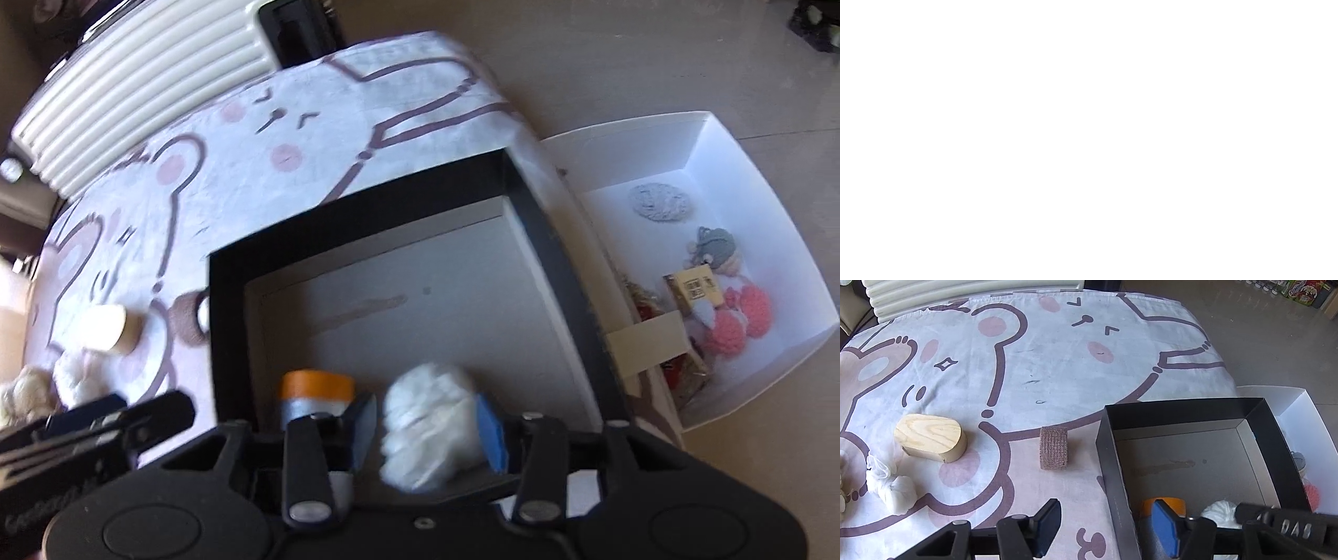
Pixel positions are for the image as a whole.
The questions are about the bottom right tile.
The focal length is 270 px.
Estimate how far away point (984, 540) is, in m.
0.086
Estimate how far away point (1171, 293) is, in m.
0.797
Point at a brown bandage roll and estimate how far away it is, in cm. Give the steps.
Location: (1053, 448)
Opposite edges: (1053, 426), (1053, 470)
Apparent size = 470 − 426 = 44 px
True size ≈ 4.0 cm
Depth = focal length × true size / apparent size = 270 × 4.0 / 44 = 24.5 cm
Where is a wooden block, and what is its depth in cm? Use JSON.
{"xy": [931, 437], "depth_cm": 23.7}
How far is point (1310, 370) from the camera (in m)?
0.784
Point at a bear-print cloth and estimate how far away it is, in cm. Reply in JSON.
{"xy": [1020, 353], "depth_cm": 33.5}
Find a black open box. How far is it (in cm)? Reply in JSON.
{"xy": [1266, 425], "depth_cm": 26.8}
